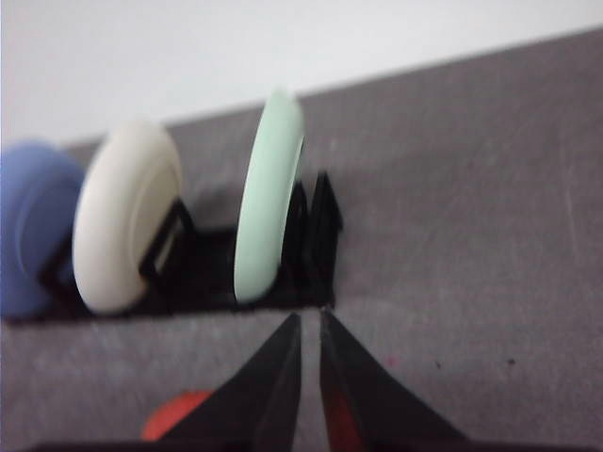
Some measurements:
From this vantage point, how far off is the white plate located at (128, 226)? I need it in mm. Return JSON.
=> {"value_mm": 375}
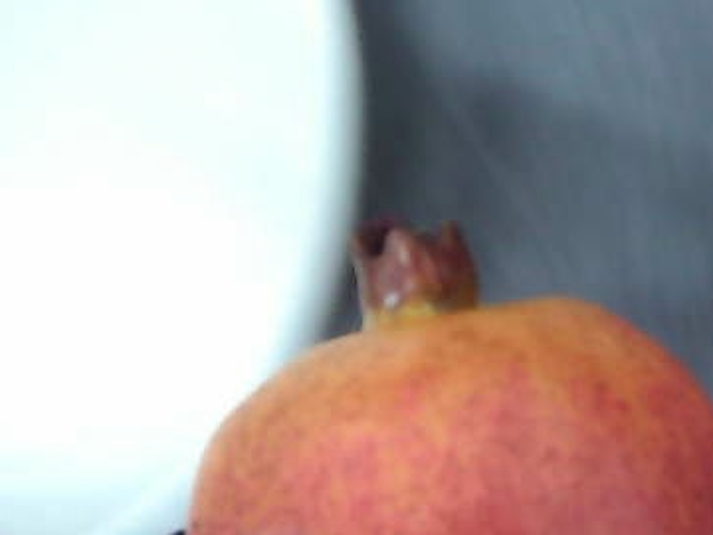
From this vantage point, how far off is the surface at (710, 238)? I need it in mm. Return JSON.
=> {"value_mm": 164}
